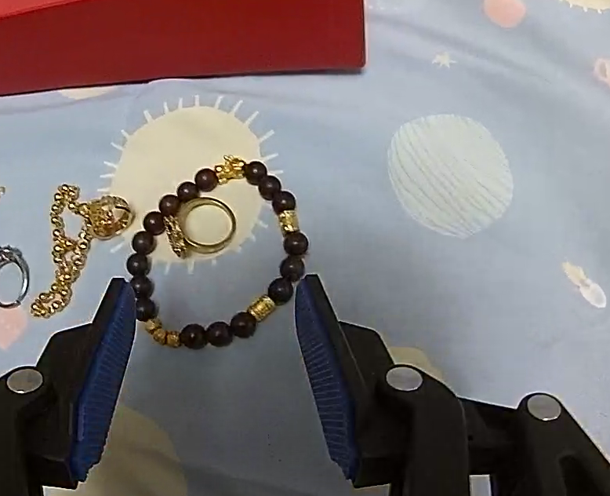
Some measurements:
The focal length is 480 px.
[request] depth of the spot at (x=391, y=193)
Answer in cm. Round it.
[reply] I'd say 16 cm.
[request] How much is the distance from the spot at (x=272, y=243) to the spot at (x=583, y=203)? Answer in cm. Round it.
[reply] Somewhere around 11 cm.
[request] I'm trying to tell which is farther from the camera, the spot at (x=196, y=125) or the spot at (x=213, y=461).
[reply] The spot at (x=196, y=125) sits farther back.
[request] How far from the camera would you say the spot at (x=583, y=203) is? Answer in cm. Round it.
[reply] It's about 15 cm away.
[request] What depth does the camera see the spot at (x=272, y=243) at? Answer in cm. Round it.
[reply] Its depth is about 16 cm.
[request] What's the z-distance of the spot at (x=576, y=242) from the camera? Answer in cm. Round it.
[reply] Somewhere near 15 cm.
[request] does the spot at (x=546, y=180) exceed 34 cm in distance from the camera
[reply] No
